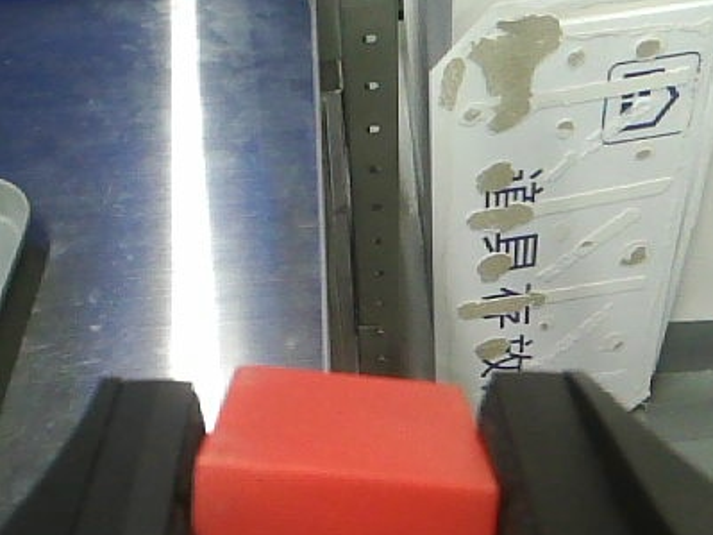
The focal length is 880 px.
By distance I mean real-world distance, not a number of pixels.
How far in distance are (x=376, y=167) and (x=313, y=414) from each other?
747 millimetres

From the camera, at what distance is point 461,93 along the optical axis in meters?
0.849

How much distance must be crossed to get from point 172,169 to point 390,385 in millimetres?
330

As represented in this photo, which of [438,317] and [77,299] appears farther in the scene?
[438,317]

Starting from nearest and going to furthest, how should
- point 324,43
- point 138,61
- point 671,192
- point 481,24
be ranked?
point 138,61 → point 324,43 → point 481,24 → point 671,192

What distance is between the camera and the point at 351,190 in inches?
34.00

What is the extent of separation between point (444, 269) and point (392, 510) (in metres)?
0.907

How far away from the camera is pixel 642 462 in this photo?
9.0cm

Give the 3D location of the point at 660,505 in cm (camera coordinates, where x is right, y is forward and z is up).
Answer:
(2.7, 8.4, -2.1)

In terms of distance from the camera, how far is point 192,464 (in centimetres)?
9.9

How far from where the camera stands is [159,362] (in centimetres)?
34.9

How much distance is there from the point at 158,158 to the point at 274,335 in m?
0.132

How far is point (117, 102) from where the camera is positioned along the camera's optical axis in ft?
1.547

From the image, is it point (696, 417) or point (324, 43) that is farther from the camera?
point (696, 417)

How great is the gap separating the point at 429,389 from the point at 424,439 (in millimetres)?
15

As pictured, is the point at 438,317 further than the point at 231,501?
Yes

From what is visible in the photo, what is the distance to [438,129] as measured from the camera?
34.40 inches

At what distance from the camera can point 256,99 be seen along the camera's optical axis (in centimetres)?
46.7

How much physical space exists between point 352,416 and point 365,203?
0.772m

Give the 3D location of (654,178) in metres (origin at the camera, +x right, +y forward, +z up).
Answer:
(0.318, 0.954, 0.096)

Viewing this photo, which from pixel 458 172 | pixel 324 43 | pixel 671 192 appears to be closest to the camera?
pixel 324 43

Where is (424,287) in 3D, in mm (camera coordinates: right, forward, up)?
(85, 1120, -24)

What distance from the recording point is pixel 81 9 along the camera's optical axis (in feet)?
1.784
